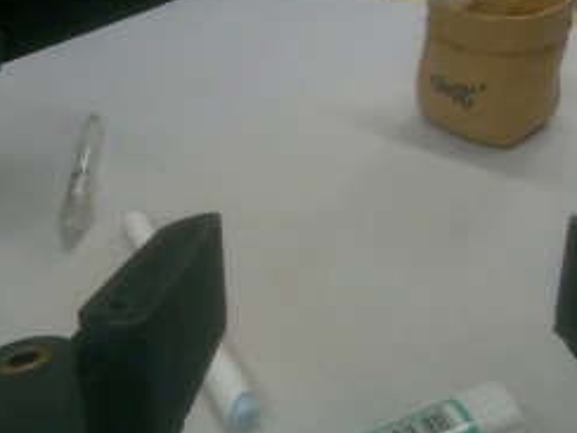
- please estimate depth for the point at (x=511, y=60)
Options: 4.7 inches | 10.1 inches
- 10.1 inches
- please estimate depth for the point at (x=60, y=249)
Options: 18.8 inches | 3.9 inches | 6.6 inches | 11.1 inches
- 11.1 inches
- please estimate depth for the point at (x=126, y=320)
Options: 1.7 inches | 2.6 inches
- 2.6 inches
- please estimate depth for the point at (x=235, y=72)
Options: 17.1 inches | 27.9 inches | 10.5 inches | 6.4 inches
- 17.1 inches
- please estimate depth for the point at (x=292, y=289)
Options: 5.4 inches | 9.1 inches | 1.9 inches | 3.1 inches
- 9.1 inches
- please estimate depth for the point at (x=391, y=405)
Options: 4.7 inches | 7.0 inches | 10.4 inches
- 7.0 inches
